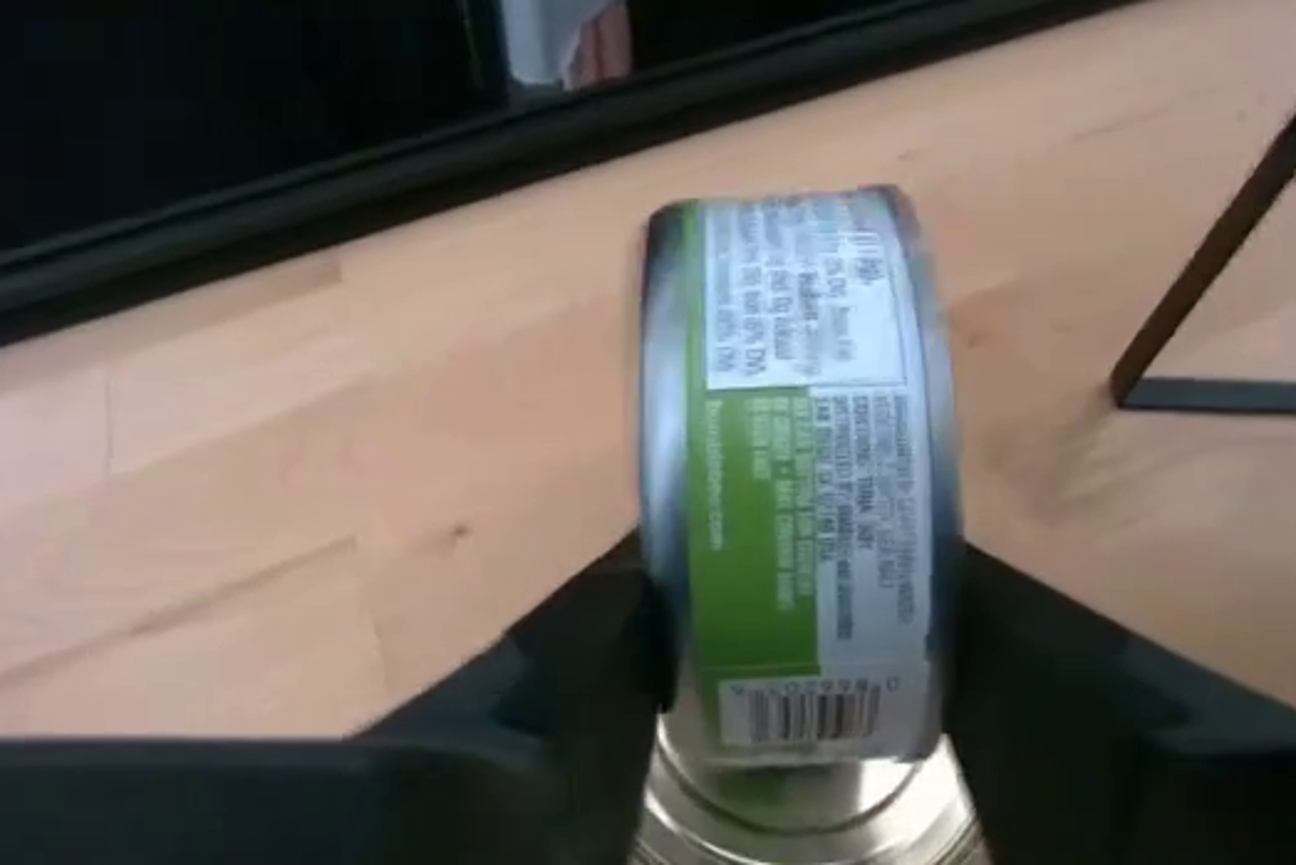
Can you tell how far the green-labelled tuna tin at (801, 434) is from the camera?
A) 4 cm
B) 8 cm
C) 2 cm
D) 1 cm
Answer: B) 8 cm
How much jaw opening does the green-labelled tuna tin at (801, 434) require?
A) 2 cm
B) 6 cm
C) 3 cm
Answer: C) 3 cm
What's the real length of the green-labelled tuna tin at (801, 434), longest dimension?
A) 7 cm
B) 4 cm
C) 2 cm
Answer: A) 7 cm
